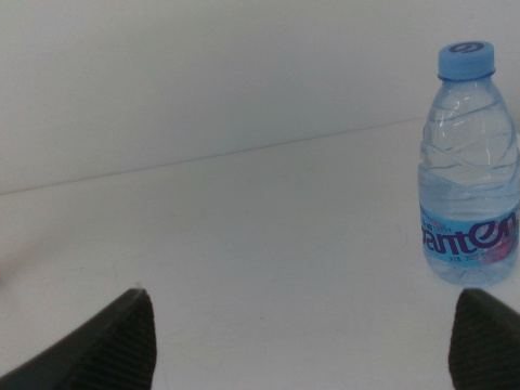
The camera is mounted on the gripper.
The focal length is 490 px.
[request] State whether the bottle near [468, 172] appears left or right of the gripper. Tell me briefly.
[reply] Confirmed: right.
[request] How far ahead of your fingertips is the bottle near [468, 172], counting only the way the gripper faces, in centimetres? Tell me briefly.
[reply] 19.0 cm more.
